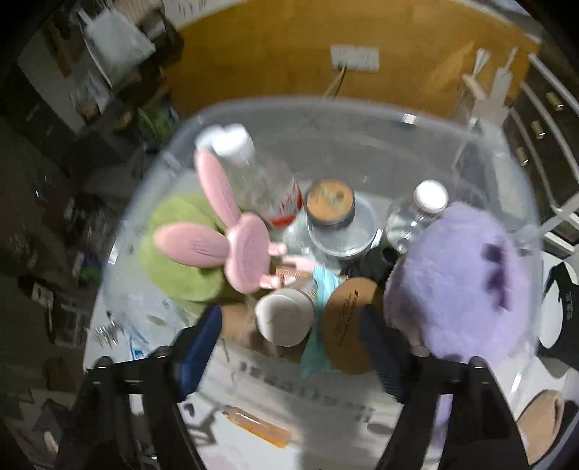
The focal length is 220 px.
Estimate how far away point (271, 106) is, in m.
0.219
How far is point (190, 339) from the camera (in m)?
0.077
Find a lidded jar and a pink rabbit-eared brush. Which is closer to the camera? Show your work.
Lidded jar: at (331, 203), depth ≈ 23.7 cm
Pink rabbit-eared brush: at (245, 250), depth ≈ 20.4 cm
Compare the depths: 20.4 < 23.7
Answer: pink rabbit-eared brush
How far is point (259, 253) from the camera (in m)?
0.223
